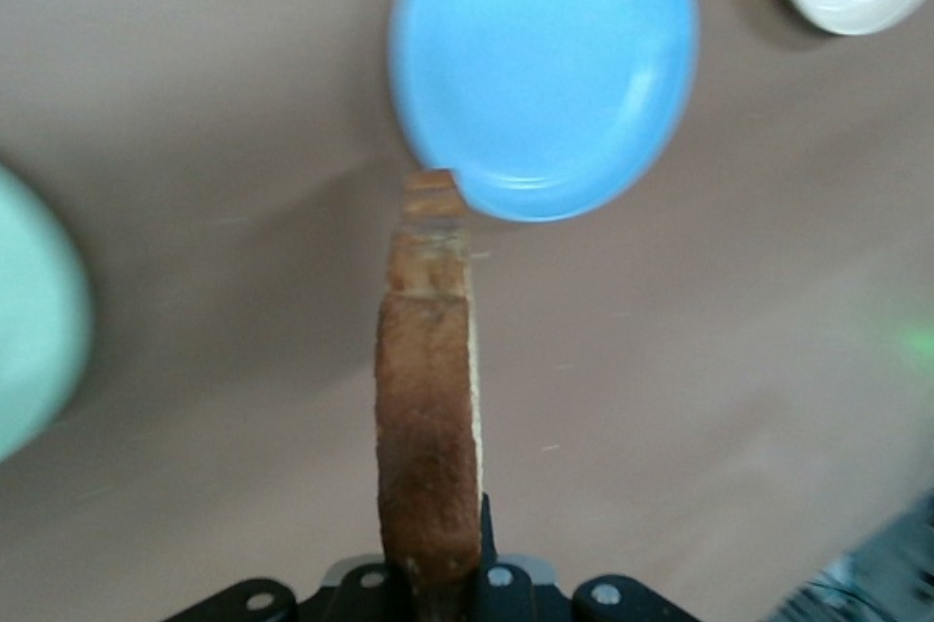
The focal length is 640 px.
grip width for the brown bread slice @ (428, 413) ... 1.9 centimetres
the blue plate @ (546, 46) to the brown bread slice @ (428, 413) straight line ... 31.8 centimetres
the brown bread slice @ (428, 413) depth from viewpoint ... 11.8 centimetres
